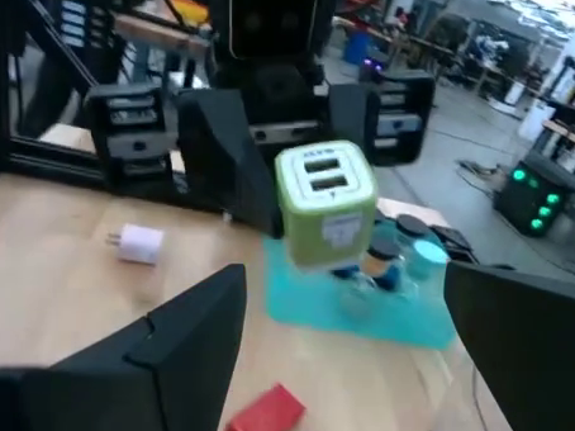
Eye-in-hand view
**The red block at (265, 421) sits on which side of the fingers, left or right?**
left

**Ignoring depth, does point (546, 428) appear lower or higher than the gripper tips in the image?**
lower

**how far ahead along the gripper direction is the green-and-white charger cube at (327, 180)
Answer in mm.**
44

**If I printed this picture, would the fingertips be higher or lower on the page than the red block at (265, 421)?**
higher

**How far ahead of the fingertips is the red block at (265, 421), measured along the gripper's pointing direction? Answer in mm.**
157

